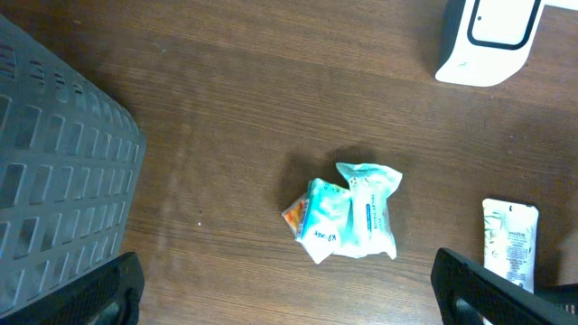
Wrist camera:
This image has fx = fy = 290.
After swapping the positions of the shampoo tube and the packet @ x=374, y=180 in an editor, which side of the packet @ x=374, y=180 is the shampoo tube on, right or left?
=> left
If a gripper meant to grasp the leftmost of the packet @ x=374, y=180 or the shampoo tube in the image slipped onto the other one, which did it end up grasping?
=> the shampoo tube
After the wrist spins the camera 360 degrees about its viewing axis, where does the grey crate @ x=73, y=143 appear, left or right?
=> left
